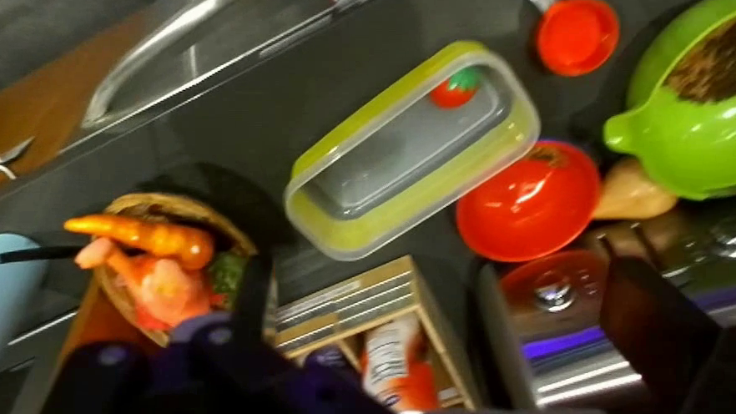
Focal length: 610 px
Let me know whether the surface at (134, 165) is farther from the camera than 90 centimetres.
no
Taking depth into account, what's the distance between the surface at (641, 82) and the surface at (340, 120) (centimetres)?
It comes to 28.1 centimetres.
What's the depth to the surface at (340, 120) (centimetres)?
60.9 centimetres.
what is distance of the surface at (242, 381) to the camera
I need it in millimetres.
About 100 millimetres from the camera.
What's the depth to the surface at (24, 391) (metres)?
Roughly 0.649 metres from the viewpoint.
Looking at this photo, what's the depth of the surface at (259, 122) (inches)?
I'd estimate 23.8 inches.
